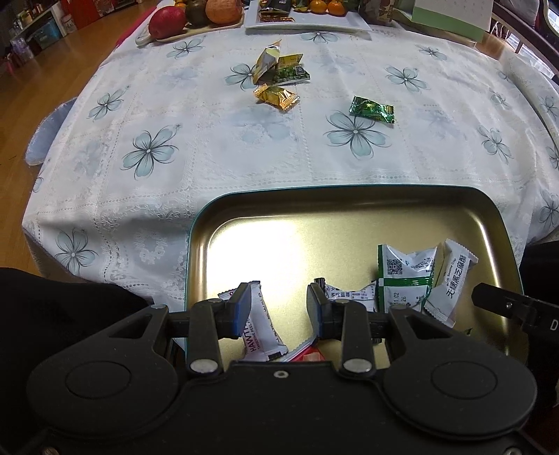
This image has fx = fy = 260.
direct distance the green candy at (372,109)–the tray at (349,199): 14.0 centimeters
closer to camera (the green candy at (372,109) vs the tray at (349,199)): The tray
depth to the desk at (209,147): 27.8 centimeters
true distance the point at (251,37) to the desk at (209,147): 27.9 centimeters
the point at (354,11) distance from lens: 41.9 centimeters
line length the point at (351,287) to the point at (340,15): 57.5 centimeters
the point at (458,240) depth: 22.7 centimeters
